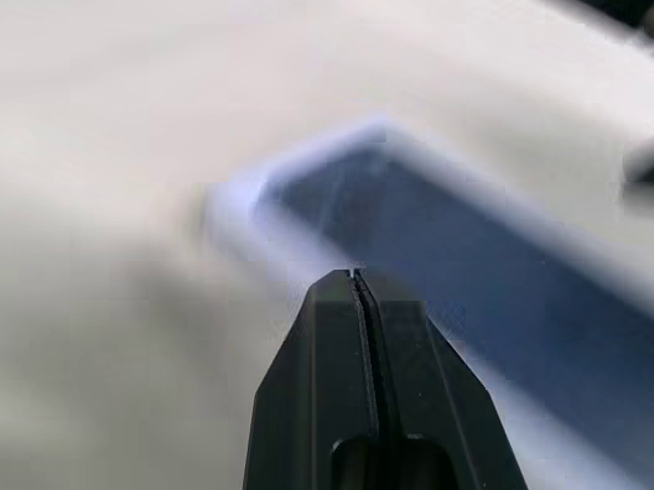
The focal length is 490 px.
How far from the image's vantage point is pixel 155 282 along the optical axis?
0.461 ft

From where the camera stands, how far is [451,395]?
0.06 m

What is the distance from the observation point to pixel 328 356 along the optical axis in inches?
2.60

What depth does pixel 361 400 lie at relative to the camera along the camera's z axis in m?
0.06

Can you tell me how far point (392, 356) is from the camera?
0.214 ft

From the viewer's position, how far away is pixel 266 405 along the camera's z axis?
0.06 meters

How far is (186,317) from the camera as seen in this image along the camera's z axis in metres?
0.14

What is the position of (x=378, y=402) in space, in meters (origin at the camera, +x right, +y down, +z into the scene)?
(0.006, 0.020, 0.062)

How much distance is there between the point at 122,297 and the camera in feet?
0.44

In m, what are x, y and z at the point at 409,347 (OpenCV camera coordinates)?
(0.011, 0.014, 0.067)

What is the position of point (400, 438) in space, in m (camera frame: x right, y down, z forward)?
(0.009, 0.023, 0.057)

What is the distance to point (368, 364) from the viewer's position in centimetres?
6.5
